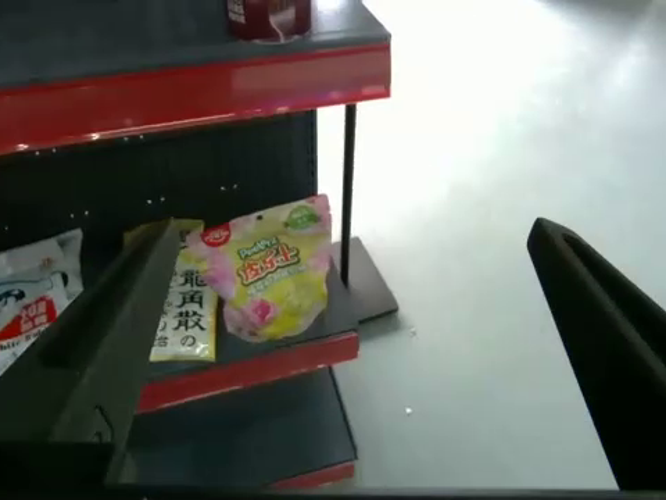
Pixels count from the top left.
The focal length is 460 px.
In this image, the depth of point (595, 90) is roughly 86.9 in.
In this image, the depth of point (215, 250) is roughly 21.2 in.
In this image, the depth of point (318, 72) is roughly 13.4 in.
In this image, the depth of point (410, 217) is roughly 64.4 in.
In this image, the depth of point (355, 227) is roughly 62.6 in.
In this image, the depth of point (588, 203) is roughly 68.6 in.
